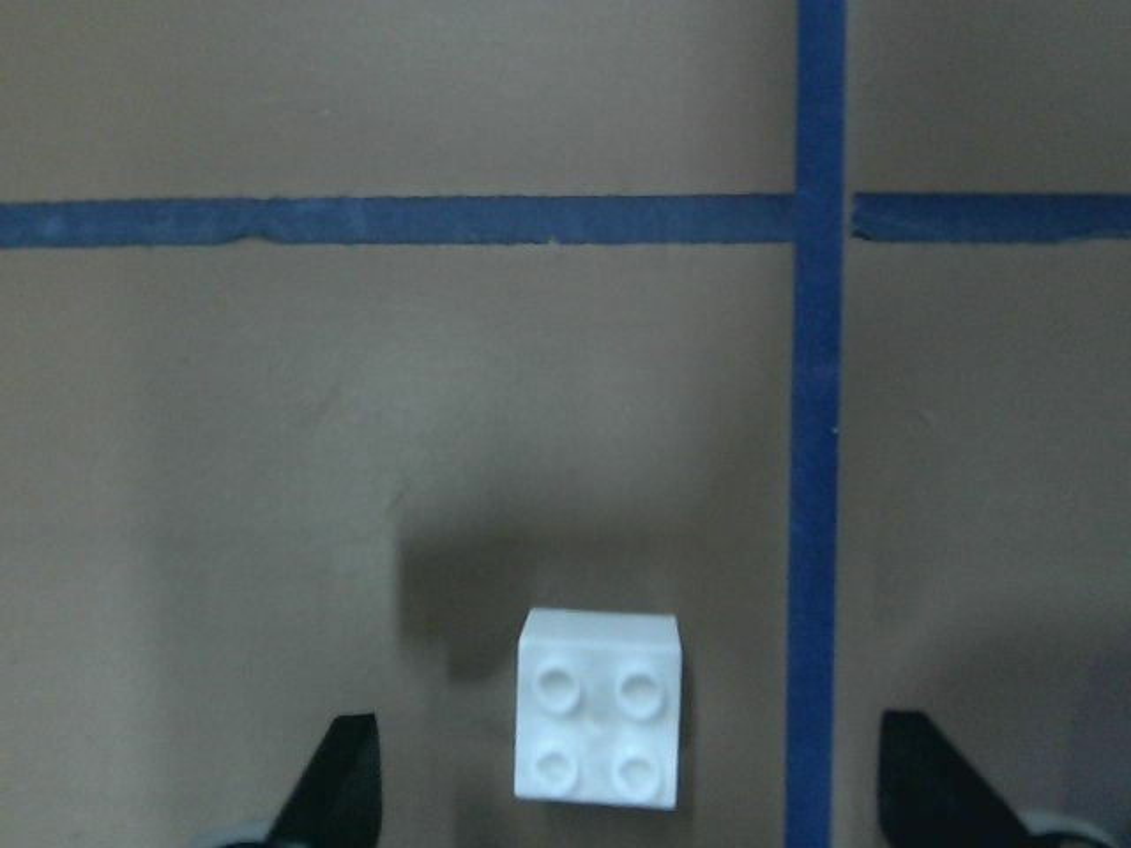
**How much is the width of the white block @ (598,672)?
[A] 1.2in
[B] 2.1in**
A

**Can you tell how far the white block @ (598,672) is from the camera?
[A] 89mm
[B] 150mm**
B

